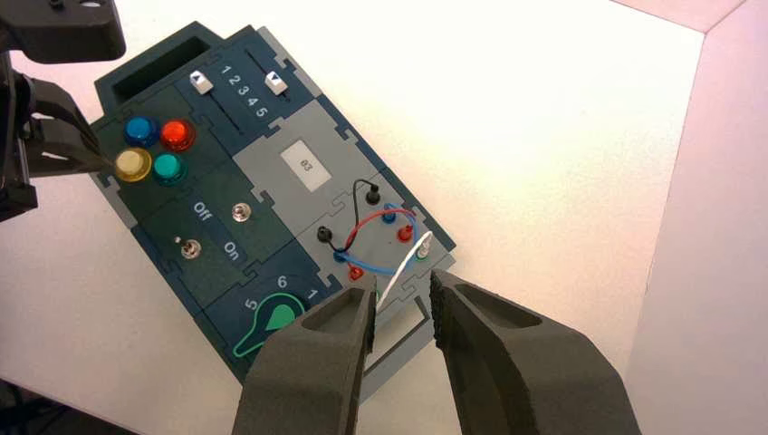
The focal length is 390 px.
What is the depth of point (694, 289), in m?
0.39
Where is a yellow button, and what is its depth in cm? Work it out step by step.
Pixel: (132, 163)
Edge pixels: (133, 148), (133, 182)
Span in the image = 182 − 148 = 34 px
True span ≈ 3.2 cm
Depth = focal length × true span ÷ span in the image = 390 × 3.2 ÷ 34 = 36.7 cm
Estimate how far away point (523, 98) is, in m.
0.50
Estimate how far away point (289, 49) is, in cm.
49.3
